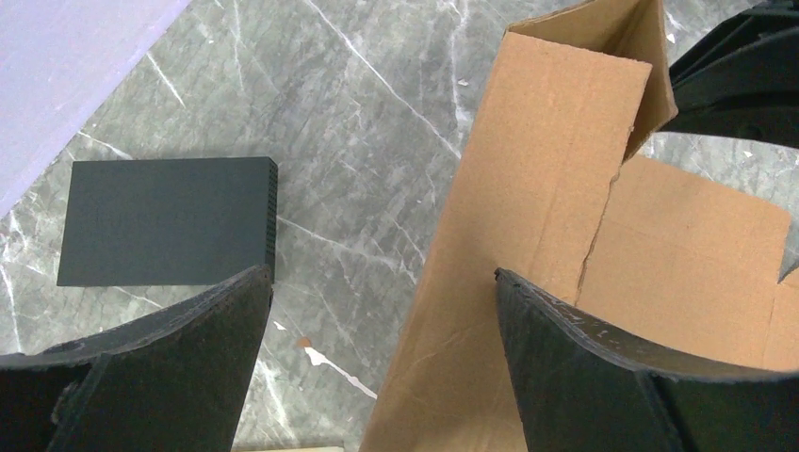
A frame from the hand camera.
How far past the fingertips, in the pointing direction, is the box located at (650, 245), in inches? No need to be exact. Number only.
5
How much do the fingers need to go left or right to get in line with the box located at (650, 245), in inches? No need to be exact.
right: 8
